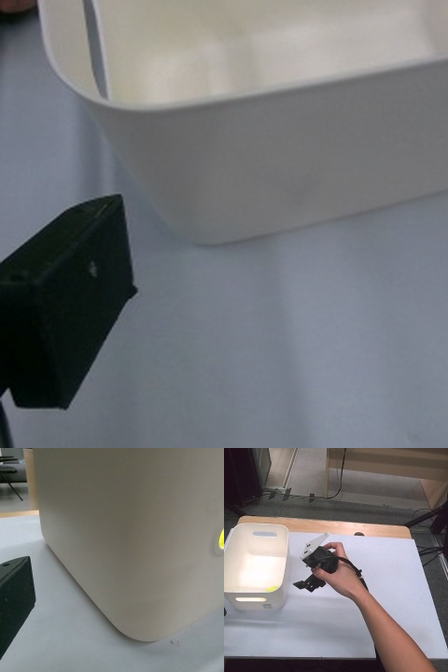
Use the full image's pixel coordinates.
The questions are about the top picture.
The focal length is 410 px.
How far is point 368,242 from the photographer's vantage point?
25.3 cm

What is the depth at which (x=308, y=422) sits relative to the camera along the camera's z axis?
21.6 cm

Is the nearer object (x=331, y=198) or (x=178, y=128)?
(x=178, y=128)

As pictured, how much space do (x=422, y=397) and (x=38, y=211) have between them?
0.266m

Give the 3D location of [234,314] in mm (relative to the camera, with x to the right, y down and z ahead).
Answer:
(7, 54, 243)

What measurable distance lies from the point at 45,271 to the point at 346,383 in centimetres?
19.7

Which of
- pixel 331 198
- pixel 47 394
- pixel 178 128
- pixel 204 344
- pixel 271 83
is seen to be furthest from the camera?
pixel 271 83

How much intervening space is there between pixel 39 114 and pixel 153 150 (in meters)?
0.220

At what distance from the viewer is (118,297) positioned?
0.319ft

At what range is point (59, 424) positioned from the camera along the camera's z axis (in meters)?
0.229

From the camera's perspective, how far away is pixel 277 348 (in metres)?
0.233

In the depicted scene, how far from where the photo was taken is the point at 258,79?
0.991ft

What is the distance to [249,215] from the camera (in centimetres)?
21.3

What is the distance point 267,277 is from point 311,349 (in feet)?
0.164

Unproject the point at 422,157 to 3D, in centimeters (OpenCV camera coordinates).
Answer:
(9.6, -3.2, 18.7)

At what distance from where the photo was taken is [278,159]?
16.1 centimetres

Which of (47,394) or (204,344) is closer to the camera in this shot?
(47,394)
